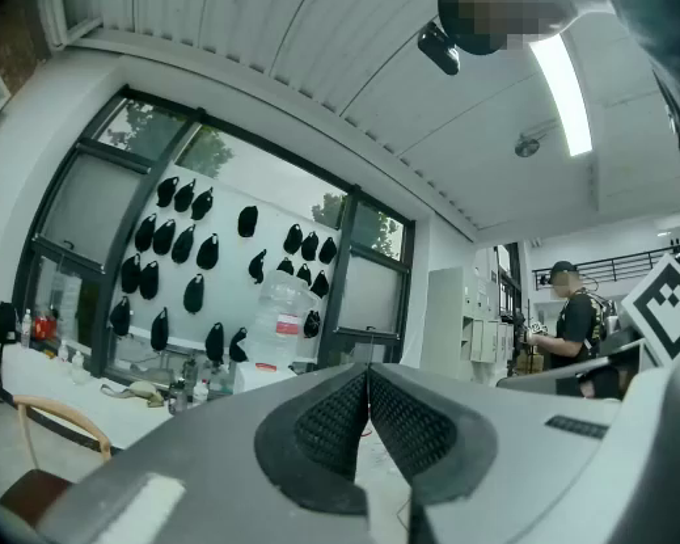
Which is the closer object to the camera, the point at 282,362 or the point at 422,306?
the point at 282,362

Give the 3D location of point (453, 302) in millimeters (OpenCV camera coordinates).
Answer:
(1069, 293, 1669)

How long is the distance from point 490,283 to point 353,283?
1.696 metres

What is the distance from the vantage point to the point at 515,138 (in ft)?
3.795

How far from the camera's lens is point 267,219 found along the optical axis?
1610 mm

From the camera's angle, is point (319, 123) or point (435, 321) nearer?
point (319, 123)

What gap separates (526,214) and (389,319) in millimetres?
2433

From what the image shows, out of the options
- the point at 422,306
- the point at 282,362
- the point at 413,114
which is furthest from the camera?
the point at 422,306

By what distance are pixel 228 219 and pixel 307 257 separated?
719 mm

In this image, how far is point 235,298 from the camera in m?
1.425

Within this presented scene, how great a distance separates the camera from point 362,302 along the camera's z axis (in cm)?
193.9

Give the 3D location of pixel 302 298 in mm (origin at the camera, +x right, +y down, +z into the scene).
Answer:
(-201, 139, 1039)

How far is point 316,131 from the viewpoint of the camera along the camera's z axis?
1.521 meters

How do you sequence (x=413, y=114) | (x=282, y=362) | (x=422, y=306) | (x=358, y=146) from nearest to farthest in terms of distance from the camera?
1. (x=282, y=362)
2. (x=413, y=114)
3. (x=358, y=146)
4. (x=422, y=306)

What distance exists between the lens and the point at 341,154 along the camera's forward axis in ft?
5.490

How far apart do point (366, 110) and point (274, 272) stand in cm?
156.9

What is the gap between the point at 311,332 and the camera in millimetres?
1649

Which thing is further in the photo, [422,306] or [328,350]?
[422,306]

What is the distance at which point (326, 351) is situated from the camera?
1.649 m

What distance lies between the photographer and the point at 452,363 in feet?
4.932

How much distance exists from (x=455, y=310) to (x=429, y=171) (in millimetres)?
1535

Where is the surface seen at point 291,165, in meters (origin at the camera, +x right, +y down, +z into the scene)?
(-0.491, -1.034, 1.785)

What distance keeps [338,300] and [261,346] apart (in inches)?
36.53
